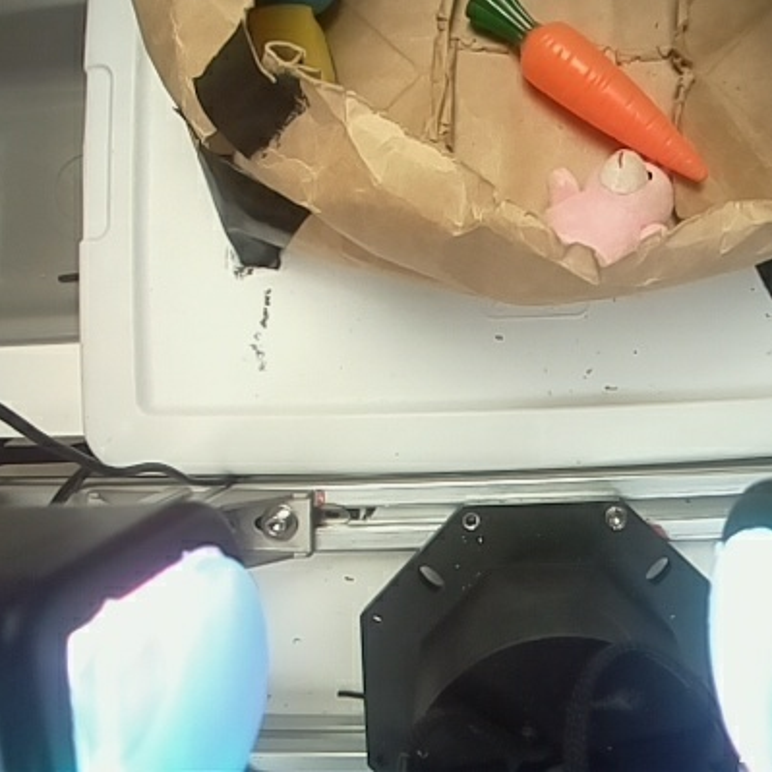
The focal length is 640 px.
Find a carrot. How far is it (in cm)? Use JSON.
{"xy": [565, 66], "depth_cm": 27.2}
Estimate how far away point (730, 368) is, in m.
0.281
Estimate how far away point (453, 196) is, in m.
0.163
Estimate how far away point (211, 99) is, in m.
0.173
